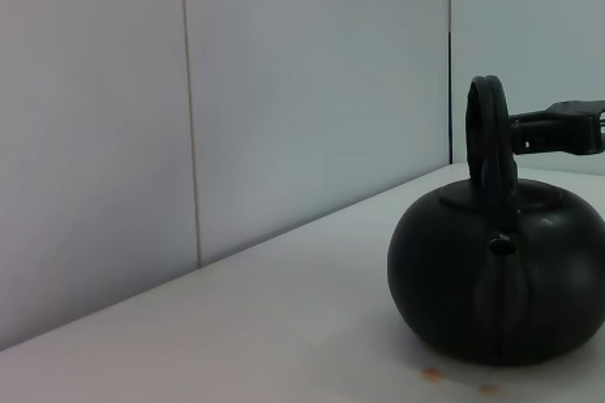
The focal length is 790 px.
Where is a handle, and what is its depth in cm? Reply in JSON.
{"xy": [490, 128], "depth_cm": 41.1}
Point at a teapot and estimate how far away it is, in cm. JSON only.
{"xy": [506, 282], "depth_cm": 39.7}
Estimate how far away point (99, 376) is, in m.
0.448
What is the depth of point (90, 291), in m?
0.549
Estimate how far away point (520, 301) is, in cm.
39.7
